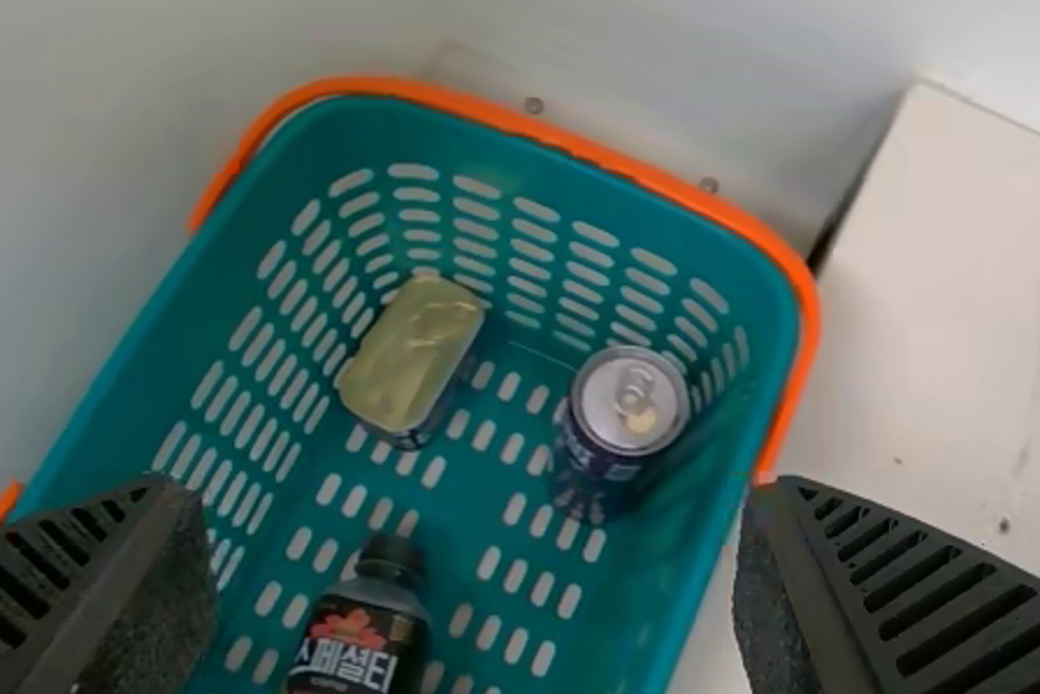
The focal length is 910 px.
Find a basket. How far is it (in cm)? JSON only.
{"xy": [363, 184], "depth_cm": 47.4}
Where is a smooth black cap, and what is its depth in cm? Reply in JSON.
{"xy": [400, 551], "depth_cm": 50.8}
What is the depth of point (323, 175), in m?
0.448
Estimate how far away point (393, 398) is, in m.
0.528
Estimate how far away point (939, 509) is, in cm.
42.7
